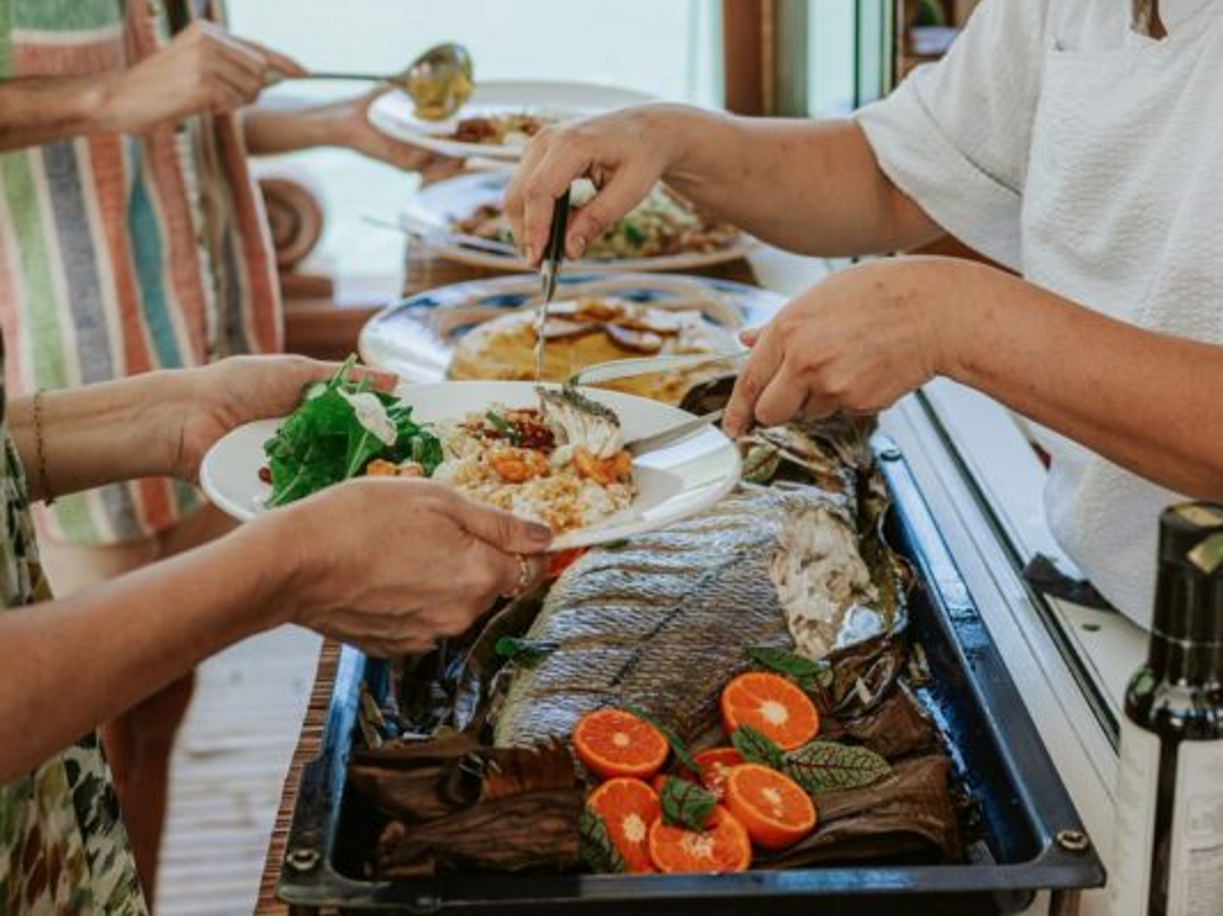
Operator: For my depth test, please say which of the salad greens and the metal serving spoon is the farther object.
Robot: the metal serving spoon
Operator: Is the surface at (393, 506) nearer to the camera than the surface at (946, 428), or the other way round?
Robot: the surface at (393, 506)
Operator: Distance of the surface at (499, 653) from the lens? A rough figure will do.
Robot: 1.2 m
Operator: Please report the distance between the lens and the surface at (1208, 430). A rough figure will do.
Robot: 1.1 m
